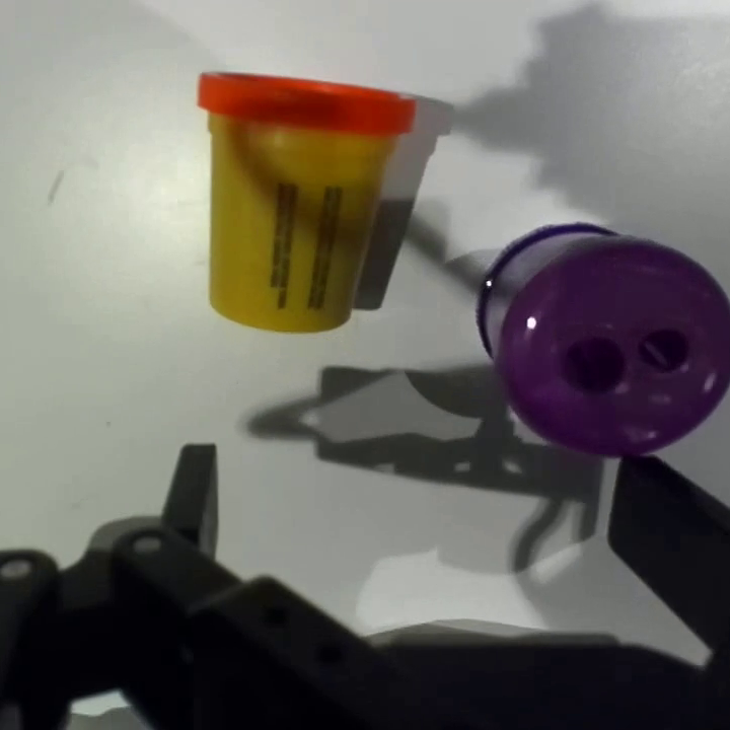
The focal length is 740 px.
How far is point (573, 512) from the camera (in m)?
0.22
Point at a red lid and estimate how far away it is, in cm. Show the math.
Position in the image: (272, 99)
Opposite edges: (199, 91), (414, 116)
Size in the image = √((414 - 199)² + (116 - 91)²) = 216 px
Physical size ≈ 4.9 cm
Depth = focal length × physical size / size in the image = 740 × 4.9 / 216 = 16.8 cm
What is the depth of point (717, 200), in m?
0.19
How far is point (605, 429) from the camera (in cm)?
15.6
